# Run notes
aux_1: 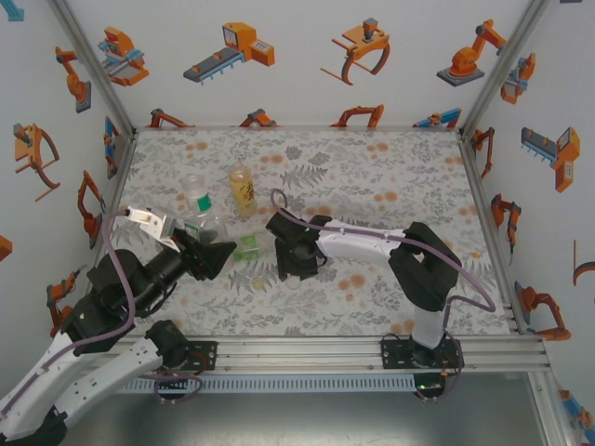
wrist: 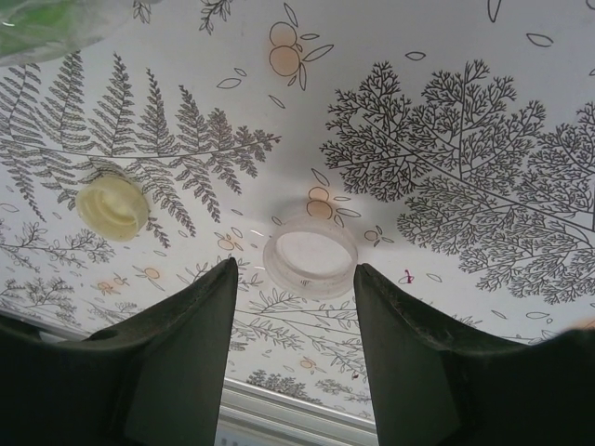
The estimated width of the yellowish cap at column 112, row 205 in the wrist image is 1.2 inches.
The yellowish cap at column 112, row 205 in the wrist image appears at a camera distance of 6.9 inches.
